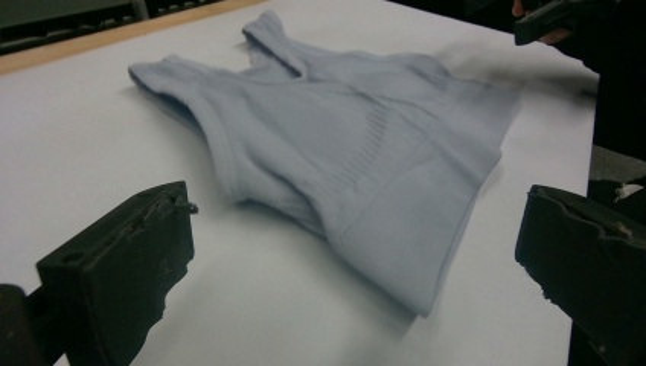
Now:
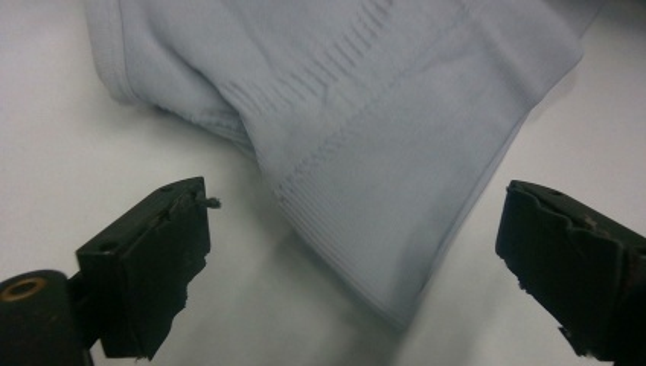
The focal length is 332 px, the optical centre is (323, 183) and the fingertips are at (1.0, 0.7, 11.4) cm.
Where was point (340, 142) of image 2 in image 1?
[370, 211]
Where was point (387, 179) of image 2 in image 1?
[401, 232]
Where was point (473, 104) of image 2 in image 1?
[442, 187]
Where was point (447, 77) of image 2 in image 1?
[423, 172]
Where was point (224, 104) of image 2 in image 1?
[298, 195]
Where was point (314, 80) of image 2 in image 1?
[347, 178]
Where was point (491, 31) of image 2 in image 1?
[444, 145]
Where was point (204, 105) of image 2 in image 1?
[285, 197]
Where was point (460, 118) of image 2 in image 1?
[436, 195]
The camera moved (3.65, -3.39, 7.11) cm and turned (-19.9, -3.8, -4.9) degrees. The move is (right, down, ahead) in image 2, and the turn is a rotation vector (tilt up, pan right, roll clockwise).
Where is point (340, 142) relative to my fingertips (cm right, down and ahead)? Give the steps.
Same point in image 1: (370, 211)
Lens distortion: small
Corrected for the turn = (370, 211) rotated by (19.9, 3.8, 4.9) degrees = (397, 98)
Shift in x = 397 − 340 = 57 px
Pixels from centre = 397 − 323 = 74 px
Depth = (focal length × move right − pixels from centre × move ahead) ÷ shift = (332 × 3.65 − 74 × 7.11) ÷ 57 = (1211.8 − 526.14) ÷ 57 = 685.66 ÷ 57 = 12.0 cm
Right of the camera = (x − centre x) × depth ÷ focal length = (340 − 323) × 12.0 ÷ 332 = 0.6 cm
Down from the camera = (y − centre y) × depth ÷ focal length = (142 − 183) × 12.0 ÷ 332 = -1.5 cm
From the fingertips = (right, down, depth) − fingertips = (0.6, -1.5, 12.0) − (1.0, 0.7, 11.4) = (-0.4, -2.2, 0.6) cm
Would the fingertips close on that exact spot? no
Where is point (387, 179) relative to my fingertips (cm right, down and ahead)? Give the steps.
Same point in image 1: (401, 232)
Lens distortion: small
Corrected for the turn = (401, 232) rotated by (19.9, 3.8, 4.9) degrees = (426, 123)
Shift in y = 123 − 179 = -56 px
Pixels from centre = 123 − 183 = -60 px
Depth = (focal length × move down − pixels from centre × move ahead) ÷ shift = (332 × (-3.39) − (-60) × 7.11) ÷ (-56) = (-1125.48 − (-426.6)) ÷ (-56) = -698.88 ÷ (-56) = 12.5 cm
Right of the camera = (x − centre x) × depth ÷ focal length = (387 − 323) × 12.5 ÷ 332 = 2.4 cm
Down from the camera = (y − centre y) × depth ÷ focal length = (179 − 183) × 12.5 ÷ 332 = -0.2 cm
From the fingertips = (right, down, depth) − fingertips = (2.4, -0.2, 12.5) − (1.0, 0.7, 11.4) = (1.4, -0.9, 1.1) cm
Would the fingertips close on that exact spot? maybe
